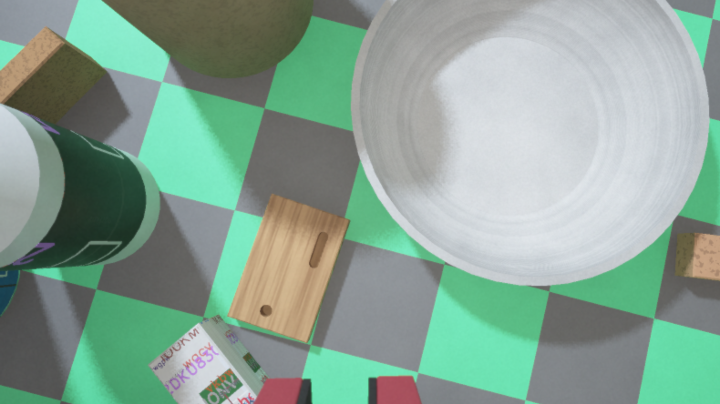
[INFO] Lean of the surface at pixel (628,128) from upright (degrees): 52
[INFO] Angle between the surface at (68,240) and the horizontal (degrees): 90
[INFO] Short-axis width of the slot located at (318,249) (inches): 0.2
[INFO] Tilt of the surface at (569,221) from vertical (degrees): 52
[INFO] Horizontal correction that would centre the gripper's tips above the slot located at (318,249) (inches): 1.8
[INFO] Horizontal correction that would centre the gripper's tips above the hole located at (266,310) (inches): 1.7
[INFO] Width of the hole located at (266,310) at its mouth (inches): 0.2
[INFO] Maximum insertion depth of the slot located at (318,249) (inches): 0.2
